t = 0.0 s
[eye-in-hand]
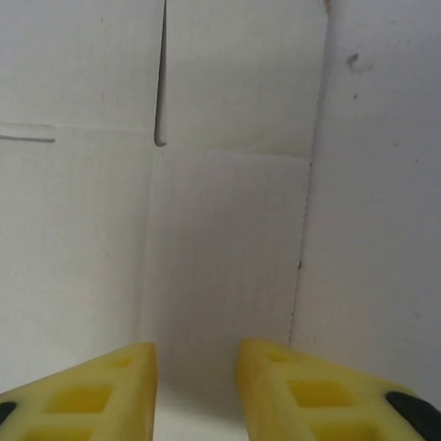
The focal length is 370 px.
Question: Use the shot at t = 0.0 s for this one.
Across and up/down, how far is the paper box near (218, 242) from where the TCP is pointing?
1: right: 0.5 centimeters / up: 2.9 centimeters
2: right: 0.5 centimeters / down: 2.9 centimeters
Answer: 1: right: 0.5 centimeters / up: 2.9 centimeters

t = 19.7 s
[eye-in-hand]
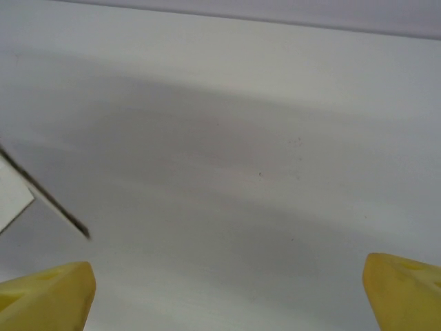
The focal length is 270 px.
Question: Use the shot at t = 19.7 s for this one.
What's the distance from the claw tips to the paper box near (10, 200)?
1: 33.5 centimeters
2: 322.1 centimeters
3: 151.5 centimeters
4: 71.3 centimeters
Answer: 1: 33.5 centimeters

